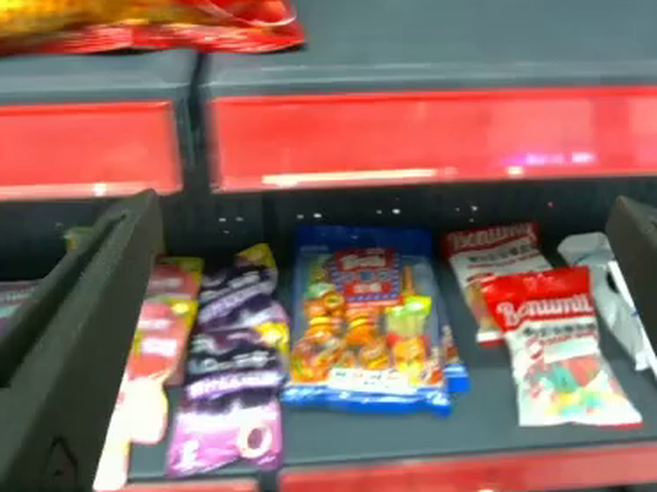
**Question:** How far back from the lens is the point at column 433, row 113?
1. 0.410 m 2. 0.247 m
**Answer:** 2

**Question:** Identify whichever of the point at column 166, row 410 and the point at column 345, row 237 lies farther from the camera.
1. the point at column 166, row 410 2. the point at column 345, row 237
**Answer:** 2

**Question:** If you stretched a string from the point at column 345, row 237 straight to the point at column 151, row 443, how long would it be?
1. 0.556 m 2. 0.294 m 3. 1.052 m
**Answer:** 2

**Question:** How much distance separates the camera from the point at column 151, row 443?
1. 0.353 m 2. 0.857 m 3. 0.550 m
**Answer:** 3

